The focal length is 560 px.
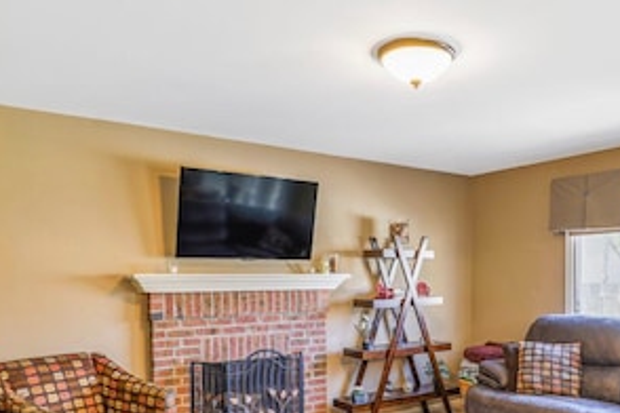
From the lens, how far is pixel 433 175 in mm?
5654

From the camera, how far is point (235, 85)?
3.29 metres

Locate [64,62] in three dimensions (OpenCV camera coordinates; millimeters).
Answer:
(-1179, -679, 3028)

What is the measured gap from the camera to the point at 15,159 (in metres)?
3.75

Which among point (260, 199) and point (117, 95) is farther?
point (260, 199)

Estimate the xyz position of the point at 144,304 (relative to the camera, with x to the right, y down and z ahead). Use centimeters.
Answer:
(-115, 72, 407)

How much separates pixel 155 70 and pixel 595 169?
11.9 feet

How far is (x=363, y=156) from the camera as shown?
16.7 feet

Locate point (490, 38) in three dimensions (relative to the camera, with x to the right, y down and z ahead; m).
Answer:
(0.83, -0.74, 2.60)

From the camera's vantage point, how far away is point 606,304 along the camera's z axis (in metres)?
4.60

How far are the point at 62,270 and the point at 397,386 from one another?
2988mm

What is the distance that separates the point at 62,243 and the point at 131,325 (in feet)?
2.31

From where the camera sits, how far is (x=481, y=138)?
14.3 ft

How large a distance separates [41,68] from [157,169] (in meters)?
1.24

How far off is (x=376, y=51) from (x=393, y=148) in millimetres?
2064

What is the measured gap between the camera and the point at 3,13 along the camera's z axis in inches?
99.3

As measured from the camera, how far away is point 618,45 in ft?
8.54

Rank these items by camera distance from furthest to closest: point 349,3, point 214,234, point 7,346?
point 214,234
point 7,346
point 349,3

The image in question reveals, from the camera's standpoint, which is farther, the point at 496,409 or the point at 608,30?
the point at 496,409

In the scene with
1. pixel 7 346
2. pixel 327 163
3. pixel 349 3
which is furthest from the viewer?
pixel 327 163

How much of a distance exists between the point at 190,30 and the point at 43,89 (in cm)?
129

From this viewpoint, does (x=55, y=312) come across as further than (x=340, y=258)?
No

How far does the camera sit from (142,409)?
329 cm
